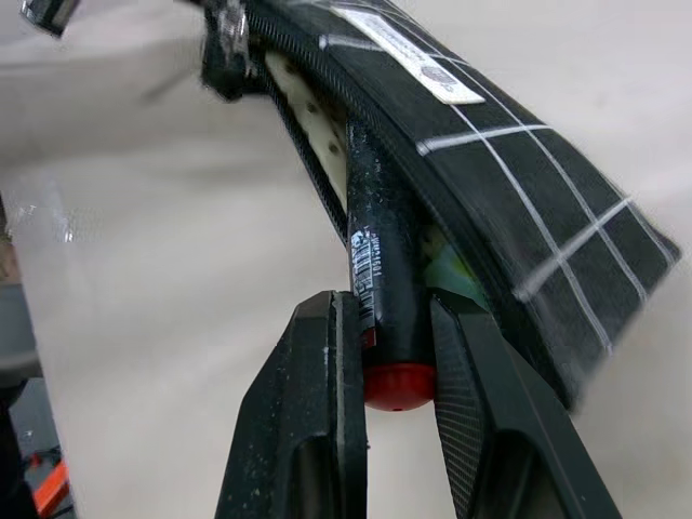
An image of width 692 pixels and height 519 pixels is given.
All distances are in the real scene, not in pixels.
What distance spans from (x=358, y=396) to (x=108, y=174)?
0.21 meters

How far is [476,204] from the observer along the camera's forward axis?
0.328 feet

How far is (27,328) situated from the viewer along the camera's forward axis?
188 mm

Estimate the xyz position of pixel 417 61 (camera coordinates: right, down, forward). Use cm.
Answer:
(2.5, -6.3, 13.4)

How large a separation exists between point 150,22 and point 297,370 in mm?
278

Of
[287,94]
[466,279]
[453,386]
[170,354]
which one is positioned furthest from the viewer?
[170,354]

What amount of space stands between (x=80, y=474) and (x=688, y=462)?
0.22 m

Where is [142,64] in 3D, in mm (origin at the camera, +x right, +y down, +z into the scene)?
(-116, -115, 247)

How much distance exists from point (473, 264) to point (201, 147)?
0.551 ft

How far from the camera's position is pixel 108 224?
0.21 metres

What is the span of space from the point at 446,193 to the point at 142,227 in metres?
0.16

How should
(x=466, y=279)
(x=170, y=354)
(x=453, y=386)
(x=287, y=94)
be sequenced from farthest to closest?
1. (x=170, y=354)
2. (x=287, y=94)
3. (x=466, y=279)
4. (x=453, y=386)

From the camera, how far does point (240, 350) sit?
173 mm

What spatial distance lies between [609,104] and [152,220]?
22.9 centimetres

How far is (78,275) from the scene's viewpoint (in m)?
0.20

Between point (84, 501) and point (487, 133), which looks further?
point (84, 501)

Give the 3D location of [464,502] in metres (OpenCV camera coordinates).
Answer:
(0.020, 0.039, 0.068)

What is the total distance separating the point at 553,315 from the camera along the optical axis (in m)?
0.09

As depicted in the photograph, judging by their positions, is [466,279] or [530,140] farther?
[530,140]

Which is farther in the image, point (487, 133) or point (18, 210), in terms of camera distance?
point (18, 210)

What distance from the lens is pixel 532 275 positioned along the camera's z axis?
0.318 feet

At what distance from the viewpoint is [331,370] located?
0.07 metres

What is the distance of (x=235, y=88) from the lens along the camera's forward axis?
0.13m
